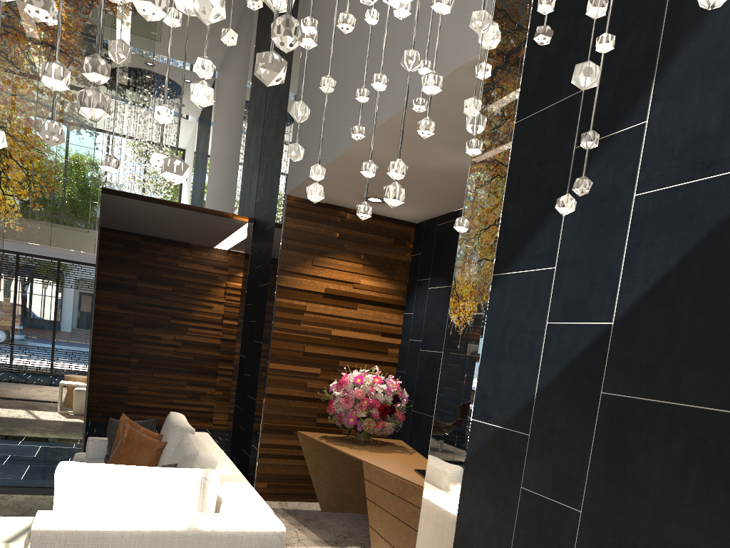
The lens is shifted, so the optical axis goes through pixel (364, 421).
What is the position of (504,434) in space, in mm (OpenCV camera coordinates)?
(500, 47, 2204)

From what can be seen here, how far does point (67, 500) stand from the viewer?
8.66 ft

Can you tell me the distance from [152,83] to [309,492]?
4368 mm

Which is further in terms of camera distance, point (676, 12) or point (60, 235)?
point (60, 235)

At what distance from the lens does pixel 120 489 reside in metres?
2.70

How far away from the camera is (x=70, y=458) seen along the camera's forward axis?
6377 mm

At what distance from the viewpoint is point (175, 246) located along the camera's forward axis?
917cm

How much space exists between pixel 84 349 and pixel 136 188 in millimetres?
1725

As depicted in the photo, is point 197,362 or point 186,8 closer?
point 186,8

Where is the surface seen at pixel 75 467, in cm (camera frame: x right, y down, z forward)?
(-126, 20, 267)

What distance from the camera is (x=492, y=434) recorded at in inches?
89.5

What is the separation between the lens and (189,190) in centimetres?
642

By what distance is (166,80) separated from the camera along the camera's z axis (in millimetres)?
1210

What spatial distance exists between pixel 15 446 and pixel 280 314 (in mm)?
3062

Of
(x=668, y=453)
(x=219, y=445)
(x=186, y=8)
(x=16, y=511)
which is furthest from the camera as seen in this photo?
(x=219, y=445)

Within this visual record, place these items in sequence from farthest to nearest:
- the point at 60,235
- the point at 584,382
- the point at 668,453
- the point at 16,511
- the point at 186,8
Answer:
1. the point at 60,235
2. the point at 16,511
3. the point at 584,382
4. the point at 668,453
5. the point at 186,8

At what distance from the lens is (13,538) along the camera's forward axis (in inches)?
111

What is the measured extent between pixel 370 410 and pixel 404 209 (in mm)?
1891

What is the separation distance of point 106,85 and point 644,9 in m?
5.79

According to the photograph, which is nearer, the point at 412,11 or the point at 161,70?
the point at 412,11

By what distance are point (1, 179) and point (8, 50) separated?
3.28 feet

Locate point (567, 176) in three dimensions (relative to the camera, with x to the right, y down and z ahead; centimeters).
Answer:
(66, -79, 199)

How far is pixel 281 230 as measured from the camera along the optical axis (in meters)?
5.52
